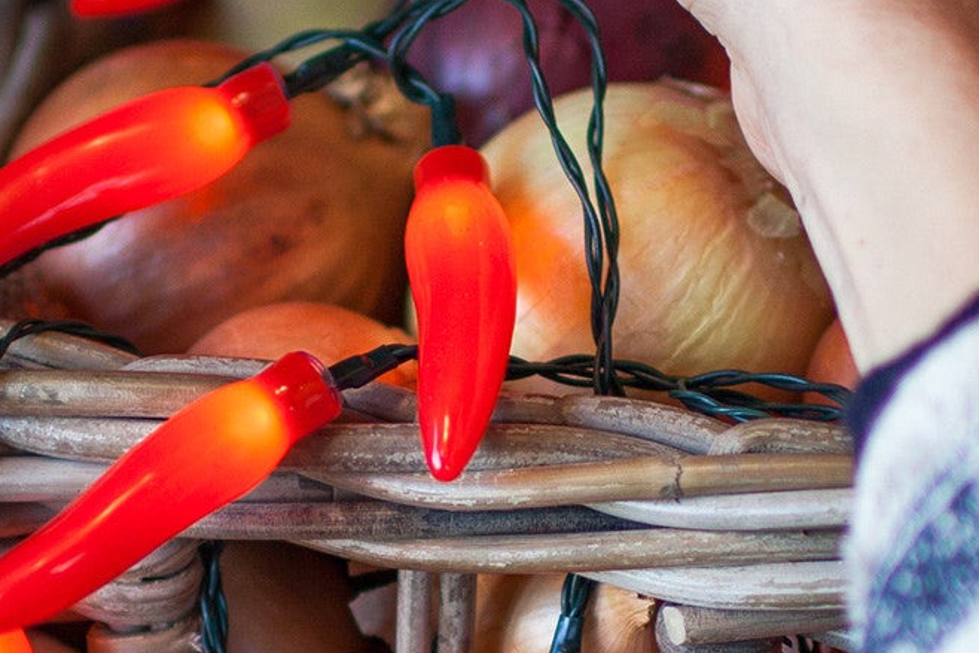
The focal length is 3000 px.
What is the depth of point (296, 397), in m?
0.555
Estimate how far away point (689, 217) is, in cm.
62.8
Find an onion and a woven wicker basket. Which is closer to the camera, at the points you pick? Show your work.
Onion: pixel (238, 219), depth: about 65.6 cm
Woven wicker basket: pixel (365, 496), depth: about 57.2 cm
Depths: 57.2 < 65.6
Closer to the camera: woven wicker basket
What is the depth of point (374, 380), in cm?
58.0
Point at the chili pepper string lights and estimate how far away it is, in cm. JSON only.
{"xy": [261, 438], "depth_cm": 54.8}
